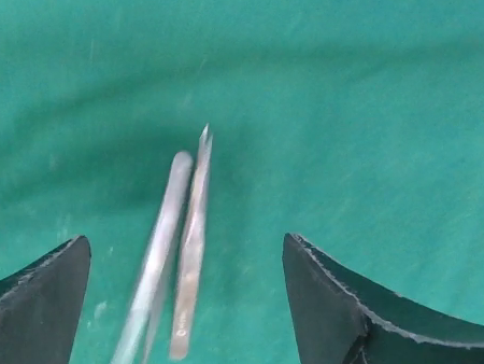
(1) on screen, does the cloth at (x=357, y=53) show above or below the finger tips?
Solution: Above.
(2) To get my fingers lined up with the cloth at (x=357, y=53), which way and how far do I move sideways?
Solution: Right by 3.0 inches.
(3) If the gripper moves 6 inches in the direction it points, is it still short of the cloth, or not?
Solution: No.
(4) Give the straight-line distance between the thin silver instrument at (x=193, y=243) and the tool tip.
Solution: Around 2.5 inches.
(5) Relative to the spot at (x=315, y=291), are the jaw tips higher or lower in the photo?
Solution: Higher.
